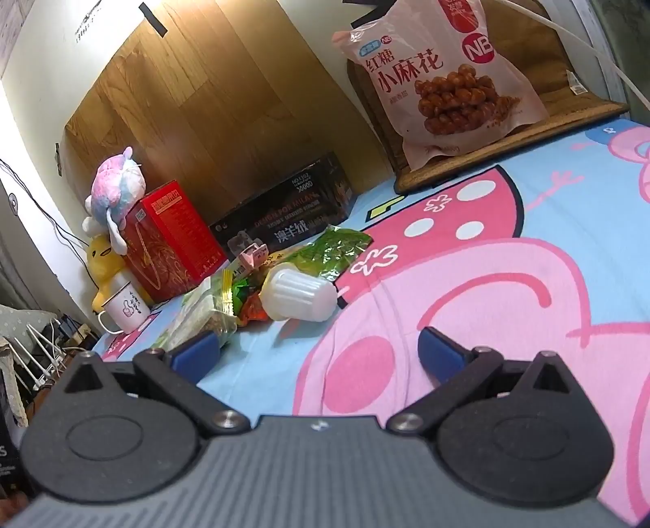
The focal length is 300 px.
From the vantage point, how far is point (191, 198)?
1.885 ft

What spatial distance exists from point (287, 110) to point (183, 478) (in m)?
0.50

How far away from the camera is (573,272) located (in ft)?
0.36

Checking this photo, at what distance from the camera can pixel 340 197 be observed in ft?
1.24

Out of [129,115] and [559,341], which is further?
[129,115]

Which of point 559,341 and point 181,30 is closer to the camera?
point 559,341

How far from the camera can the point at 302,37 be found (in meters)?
0.37

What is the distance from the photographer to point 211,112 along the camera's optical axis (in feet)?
1.55

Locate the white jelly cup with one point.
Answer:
(299,297)

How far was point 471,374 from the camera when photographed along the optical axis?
0.236ft

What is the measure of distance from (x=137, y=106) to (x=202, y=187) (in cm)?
24.4

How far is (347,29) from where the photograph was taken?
1.136 ft

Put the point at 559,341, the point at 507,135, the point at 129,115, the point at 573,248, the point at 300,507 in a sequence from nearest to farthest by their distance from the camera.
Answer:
1. the point at 300,507
2. the point at 559,341
3. the point at 573,248
4. the point at 507,135
5. the point at 129,115

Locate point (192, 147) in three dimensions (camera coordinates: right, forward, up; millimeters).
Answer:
(-239, 520, 218)

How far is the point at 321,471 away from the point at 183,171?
615 millimetres

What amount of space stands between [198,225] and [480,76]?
0.50m

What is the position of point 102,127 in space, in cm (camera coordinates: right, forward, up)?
(-50.6, 53.2, 31.5)

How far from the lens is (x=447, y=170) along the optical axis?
0.981 feet
